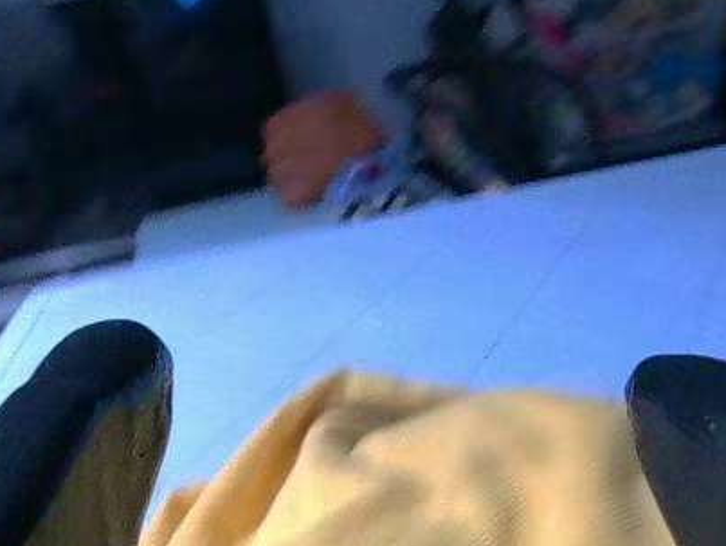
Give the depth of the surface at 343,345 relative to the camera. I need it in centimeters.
~53.3cm
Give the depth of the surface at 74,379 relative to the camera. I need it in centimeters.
~7.8cm
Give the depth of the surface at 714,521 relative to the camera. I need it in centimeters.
~8.0cm
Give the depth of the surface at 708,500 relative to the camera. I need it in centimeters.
~8.1cm
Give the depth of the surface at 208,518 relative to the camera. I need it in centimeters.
~20.9cm
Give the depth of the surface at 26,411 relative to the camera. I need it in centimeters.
~7.2cm
